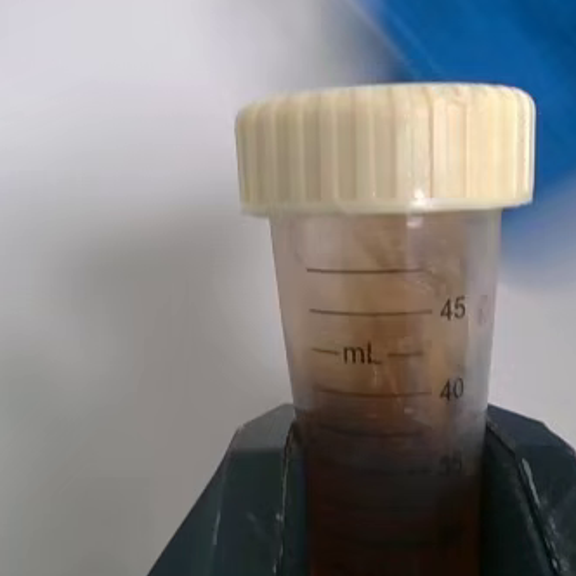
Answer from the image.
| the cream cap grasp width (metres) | 0.012 |
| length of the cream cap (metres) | 0.032 |
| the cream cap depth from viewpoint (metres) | 0.067 |
